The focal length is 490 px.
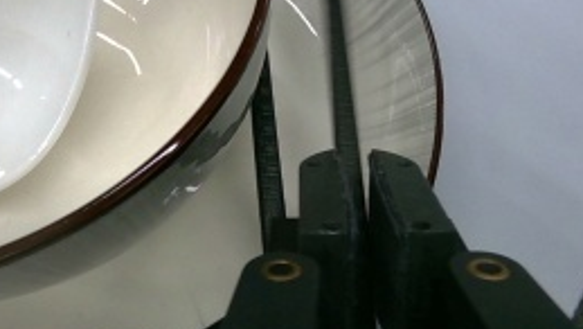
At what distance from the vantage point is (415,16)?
5.24 inches

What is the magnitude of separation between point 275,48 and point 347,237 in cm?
9.0

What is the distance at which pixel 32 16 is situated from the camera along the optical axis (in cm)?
11.0

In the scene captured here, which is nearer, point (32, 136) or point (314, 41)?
point (32, 136)

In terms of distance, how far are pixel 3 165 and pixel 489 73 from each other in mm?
143

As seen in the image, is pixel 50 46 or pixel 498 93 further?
pixel 498 93

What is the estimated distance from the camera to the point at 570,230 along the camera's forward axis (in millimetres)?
142

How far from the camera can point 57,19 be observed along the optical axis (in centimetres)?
10.8

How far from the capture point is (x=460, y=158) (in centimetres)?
14.8

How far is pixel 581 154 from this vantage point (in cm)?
15.2

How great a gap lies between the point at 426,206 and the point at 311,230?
0.020m

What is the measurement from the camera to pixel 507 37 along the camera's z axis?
167 mm

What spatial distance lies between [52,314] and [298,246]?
0.071m

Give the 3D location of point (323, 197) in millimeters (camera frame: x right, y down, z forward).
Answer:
(6, 6, 86)

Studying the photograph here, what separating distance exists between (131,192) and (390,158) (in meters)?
0.055

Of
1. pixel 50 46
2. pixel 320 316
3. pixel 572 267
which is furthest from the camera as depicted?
pixel 572 267

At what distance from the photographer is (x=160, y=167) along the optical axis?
6.8 centimetres

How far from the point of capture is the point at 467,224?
0.140 m

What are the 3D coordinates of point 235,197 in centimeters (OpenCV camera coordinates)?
(-1.5, 0.9, 13.5)

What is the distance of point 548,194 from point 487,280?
9.5 cm

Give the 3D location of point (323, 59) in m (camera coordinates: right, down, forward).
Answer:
(0.010, -0.032, 0.149)

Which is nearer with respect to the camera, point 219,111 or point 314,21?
point 219,111

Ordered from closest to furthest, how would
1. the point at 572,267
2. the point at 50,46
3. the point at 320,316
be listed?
1. the point at 320,316
2. the point at 50,46
3. the point at 572,267
